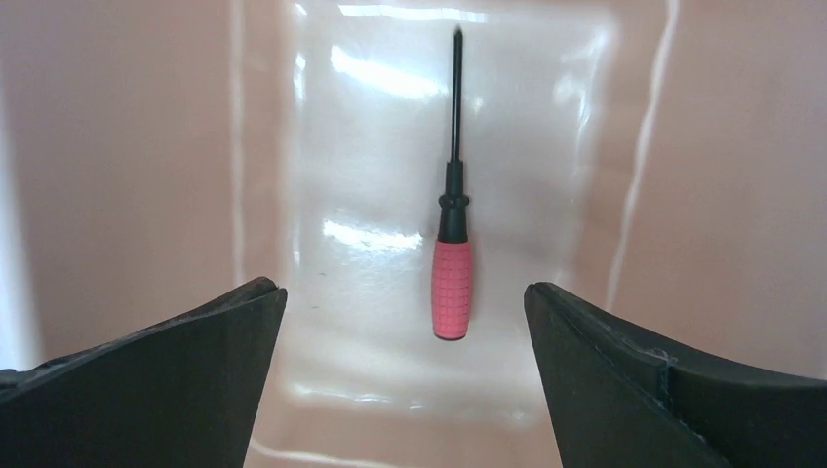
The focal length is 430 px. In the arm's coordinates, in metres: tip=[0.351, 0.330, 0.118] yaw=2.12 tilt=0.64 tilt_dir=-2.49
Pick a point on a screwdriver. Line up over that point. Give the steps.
Screwdriver: at (452, 251)
Where the gripper would land: (417, 227)
Error right in the picture ≈ 0.020 m
Error up in the picture ≈ -0.010 m
Picture right, in the arm's axes = (cos(yaw), sin(yaw)) = (cos(2.12), sin(2.12)) = (-0.522, 0.853)
Picture up, in the arm's axes = (-sin(yaw), cos(yaw)) = (-0.853, -0.522)
Move = error right × picture right + error up × picture up = 0.020 × (-0.522, 0.853) + (-0.010) × (-0.853, -0.522) = (-0.002, 0.022) m
Target = tip + move = (0.351, 0.330) + (-0.002, 0.022) = (0.349, 0.352) m
Distance to move = √((-0.002)² + 0.022²) = 0.022 m
Lined up before the move (within 0.02 m)? 0.022 ≥ 0.02, so no
